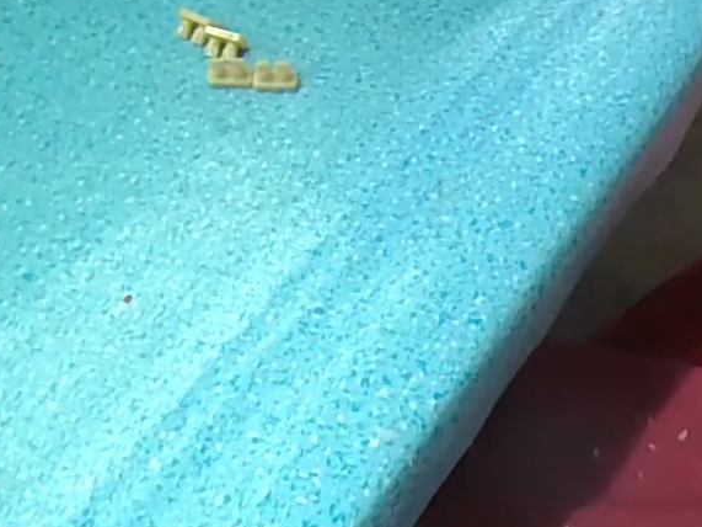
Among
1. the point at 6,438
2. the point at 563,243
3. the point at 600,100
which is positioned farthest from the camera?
the point at 600,100

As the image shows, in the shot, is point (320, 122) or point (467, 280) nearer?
point (467, 280)

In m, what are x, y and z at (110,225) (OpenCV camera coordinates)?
(-0.085, -0.013, 0.242)

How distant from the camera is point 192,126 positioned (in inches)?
10.32

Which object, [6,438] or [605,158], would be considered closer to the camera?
[6,438]

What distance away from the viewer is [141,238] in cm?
24.0

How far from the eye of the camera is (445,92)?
27.1 centimetres

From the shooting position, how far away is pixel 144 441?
207 mm

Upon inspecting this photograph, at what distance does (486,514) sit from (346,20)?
224 millimetres

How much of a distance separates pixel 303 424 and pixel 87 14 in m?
0.20

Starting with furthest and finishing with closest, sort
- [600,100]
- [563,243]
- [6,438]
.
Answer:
[600,100] → [563,243] → [6,438]

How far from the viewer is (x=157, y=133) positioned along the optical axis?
261mm

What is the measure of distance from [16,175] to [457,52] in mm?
177

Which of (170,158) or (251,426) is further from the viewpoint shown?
(170,158)

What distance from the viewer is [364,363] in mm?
219

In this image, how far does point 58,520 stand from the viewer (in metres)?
0.20

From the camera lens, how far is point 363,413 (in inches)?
8.33

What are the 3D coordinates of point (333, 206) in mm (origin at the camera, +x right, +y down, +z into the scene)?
(-6, -20, 246)

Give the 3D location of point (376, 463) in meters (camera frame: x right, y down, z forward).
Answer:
(0.008, 0.059, 0.205)

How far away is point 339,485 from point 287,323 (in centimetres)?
5.4

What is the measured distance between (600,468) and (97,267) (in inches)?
9.57

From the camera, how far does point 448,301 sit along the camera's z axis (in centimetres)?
22.9

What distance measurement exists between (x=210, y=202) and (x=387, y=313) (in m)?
0.08
